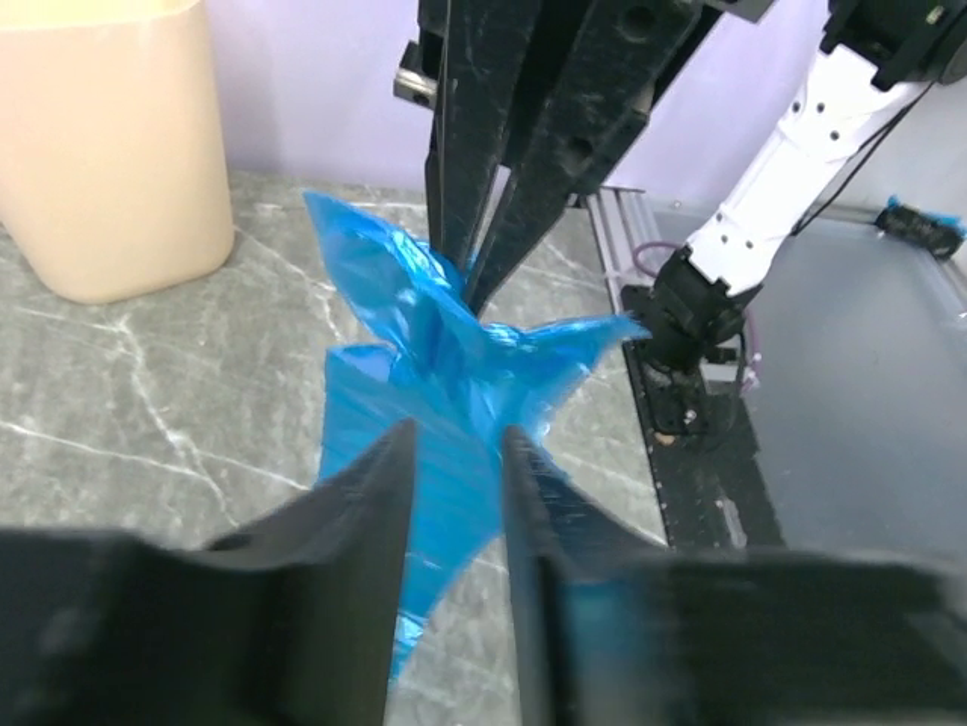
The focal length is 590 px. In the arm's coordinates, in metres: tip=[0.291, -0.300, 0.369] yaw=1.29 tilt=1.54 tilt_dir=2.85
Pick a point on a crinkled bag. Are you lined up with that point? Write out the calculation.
Crinkled bag: at (447, 371)
Where the gripper would land if lowered straight down: (406, 683)
Gap right in the image ≈ -0.003 m
Gap up in the image ≈ 0.025 m
Image right, in the arm's axes = (cos(yaw), sin(yaw)) = (cos(1.29), sin(1.29)) = (0.277, 0.961)
Image up, in the arm's axes = (-sin(yaw), cos(yaw)) = (-0.961, 0.277)
Move = gap right * image right + gap up * image up = -0.003 * (0.277, 0.961) + 0.025 * (-0.961, 0.277) = (-0.025, 0.004) m
New position = tip + move = (0.291, -0.300) + (-0.025, 0.004) = (0.266, -0.296) m
Distance to move = sqrt((-0.025)^2 + 0.004^2) = 0.025 m
Lined up (within 0.02 m)? 0.025 >= 0.02, so no
